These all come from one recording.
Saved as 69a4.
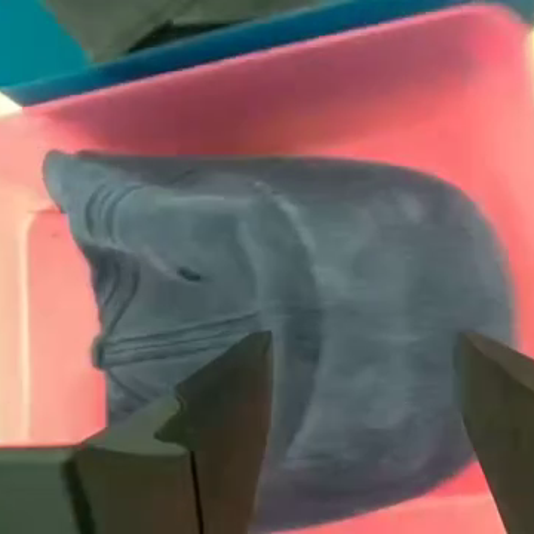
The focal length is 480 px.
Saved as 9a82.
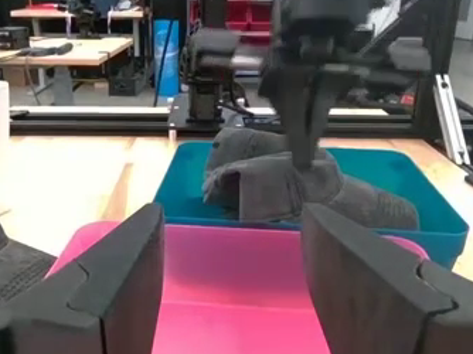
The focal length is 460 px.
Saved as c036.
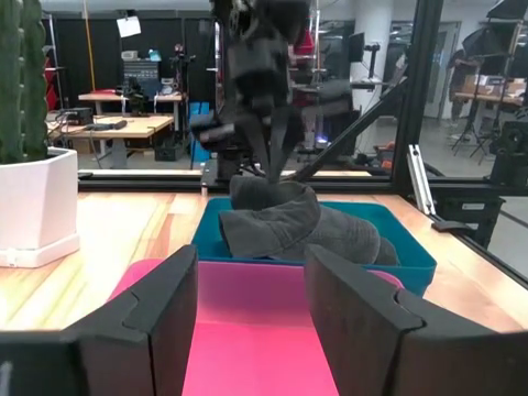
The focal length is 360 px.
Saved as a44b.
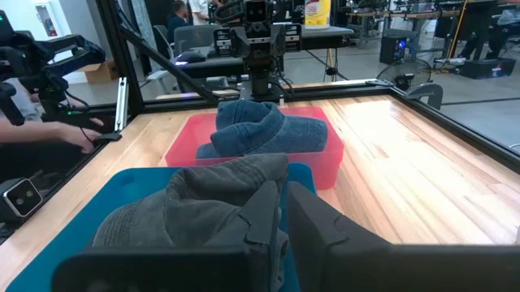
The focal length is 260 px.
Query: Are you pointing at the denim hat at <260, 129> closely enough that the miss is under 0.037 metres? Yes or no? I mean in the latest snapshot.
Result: no
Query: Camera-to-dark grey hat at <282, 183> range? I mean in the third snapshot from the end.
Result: 0.371 metres
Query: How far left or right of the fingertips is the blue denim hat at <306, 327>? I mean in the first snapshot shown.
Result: left by 0.016 metres
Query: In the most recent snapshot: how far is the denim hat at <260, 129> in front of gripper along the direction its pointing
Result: 0.280 metres
